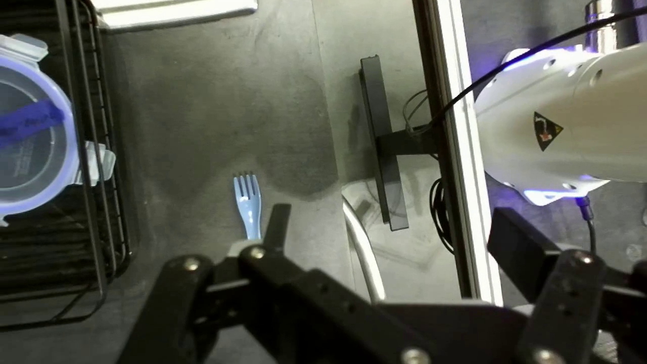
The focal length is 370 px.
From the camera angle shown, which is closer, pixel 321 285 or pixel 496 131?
pixel 321 285

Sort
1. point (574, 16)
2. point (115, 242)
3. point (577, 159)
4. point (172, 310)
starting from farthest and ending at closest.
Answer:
1. point (574, 16)
2. point (115, 242)
3. point (577, 159)
4. point (172, 310)

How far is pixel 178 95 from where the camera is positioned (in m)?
0.41

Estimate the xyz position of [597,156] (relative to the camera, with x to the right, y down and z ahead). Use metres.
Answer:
(0.227, -0.022, 0.308)

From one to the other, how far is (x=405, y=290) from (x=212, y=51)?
4.019 feet

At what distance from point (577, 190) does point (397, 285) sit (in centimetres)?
110.7

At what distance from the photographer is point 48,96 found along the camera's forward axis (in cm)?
33.2

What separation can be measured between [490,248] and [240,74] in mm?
340

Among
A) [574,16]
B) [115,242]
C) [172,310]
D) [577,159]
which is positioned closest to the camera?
[172,310]

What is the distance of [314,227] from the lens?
0.43 meters

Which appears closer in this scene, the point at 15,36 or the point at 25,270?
the point at 15,36

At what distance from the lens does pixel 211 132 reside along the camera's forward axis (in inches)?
16.46

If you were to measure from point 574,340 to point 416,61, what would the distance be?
1444 mm

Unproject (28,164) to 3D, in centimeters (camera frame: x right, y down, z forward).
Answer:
(-27.1, -1.6, 34.0)

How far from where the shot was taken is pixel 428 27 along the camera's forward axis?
443mm

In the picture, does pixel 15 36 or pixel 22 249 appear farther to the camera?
pixel 22 249

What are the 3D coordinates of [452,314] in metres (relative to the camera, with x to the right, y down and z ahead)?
(0.032, 0.033, 0.093)

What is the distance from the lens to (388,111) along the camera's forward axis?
4.498 ft

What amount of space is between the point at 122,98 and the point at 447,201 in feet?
1.33

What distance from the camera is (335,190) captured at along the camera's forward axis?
432mm

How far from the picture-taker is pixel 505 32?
44.8cm

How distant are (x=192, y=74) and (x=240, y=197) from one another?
148 mm

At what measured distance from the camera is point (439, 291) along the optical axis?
1.43 meters
